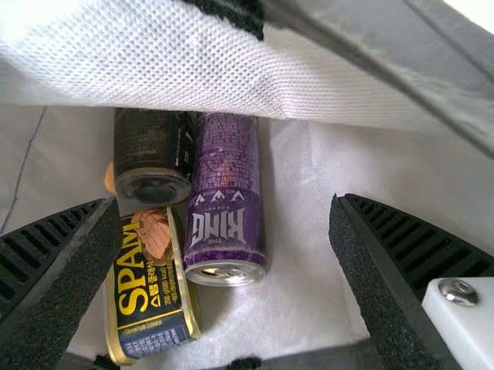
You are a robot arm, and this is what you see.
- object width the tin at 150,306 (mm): 50
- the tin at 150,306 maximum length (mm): 91
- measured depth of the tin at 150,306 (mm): 185
